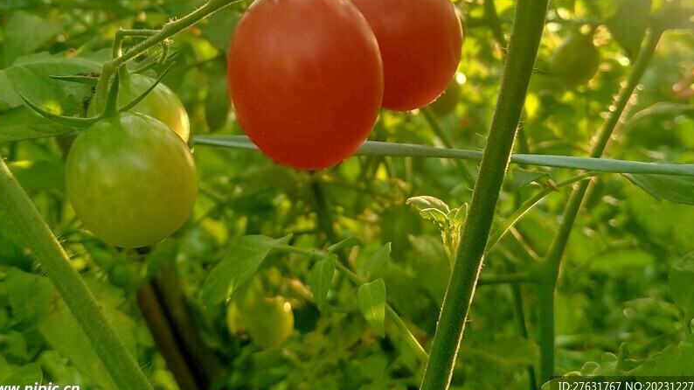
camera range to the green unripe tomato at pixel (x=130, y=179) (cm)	18.6
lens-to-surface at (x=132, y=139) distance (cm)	18.8
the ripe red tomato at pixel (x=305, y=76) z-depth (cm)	18.2
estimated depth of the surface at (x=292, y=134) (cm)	18.7
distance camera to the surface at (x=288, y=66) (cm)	18.2
